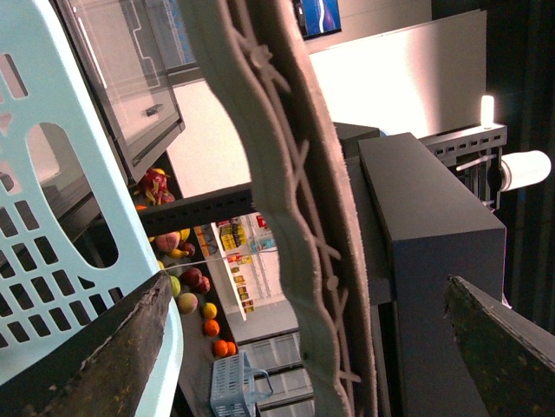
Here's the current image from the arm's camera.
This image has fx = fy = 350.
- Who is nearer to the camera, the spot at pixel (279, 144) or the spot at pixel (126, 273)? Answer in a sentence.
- The spot at pixel (279, 144) and the spot at pixel (126, 273) differ in depth, and the closer of them is the spot at pixel (279, 144).
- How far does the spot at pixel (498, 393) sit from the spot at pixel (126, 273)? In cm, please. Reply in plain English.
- Straight-line distance, the spot at pixel (126, 273) to the spot at pixel (498, 393): 24.3 cm.
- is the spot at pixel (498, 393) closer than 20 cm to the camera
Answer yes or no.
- Yes
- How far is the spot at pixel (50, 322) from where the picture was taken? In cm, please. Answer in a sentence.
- The spot at pixel (50, 322) appears at a camera distance of 26.3 cm.
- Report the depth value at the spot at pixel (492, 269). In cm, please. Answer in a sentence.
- Relative to the camera, the spot at pixel (492, 269) sits at a depth of 32.7 cm.
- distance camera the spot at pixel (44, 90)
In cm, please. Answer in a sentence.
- Looking through the camera, the spot at pixel (44, 90) is about 21.4 cm away.
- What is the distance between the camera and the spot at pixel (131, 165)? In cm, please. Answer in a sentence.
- The distance from the camera to the spot at pixel (131, 165) comes out to 79.8 cm.
